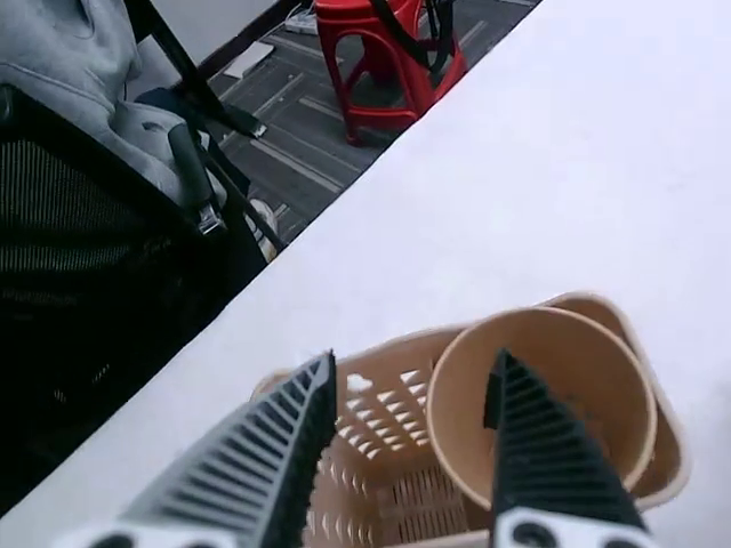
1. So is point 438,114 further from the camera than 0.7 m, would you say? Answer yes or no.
No
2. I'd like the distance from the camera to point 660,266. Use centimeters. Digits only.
34.4
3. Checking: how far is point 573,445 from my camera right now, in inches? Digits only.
3.8
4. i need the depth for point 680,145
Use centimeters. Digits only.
38.5
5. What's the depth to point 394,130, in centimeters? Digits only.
143.3
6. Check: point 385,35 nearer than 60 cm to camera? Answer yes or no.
No
